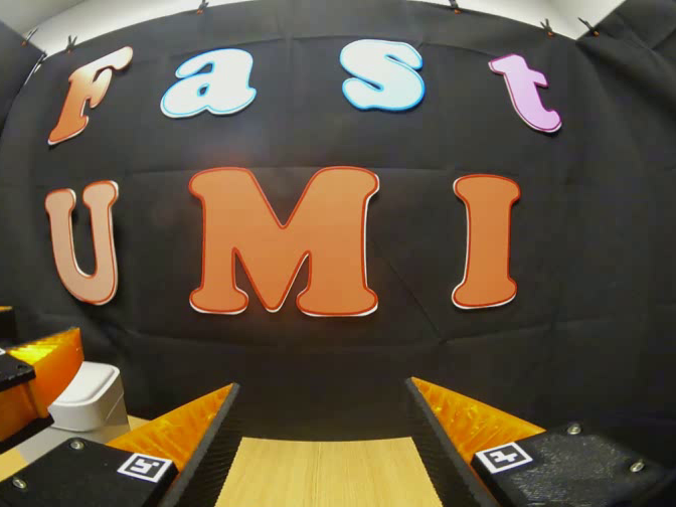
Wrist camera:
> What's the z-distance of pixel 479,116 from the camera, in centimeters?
62.5 centimeters
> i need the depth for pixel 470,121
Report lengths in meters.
0.620 meters
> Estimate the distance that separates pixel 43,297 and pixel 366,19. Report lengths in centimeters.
118.2 centimeters
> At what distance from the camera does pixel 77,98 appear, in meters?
0.578 meters
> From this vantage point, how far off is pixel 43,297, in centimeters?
52.2 centimeters
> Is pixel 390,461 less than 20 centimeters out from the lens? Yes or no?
no
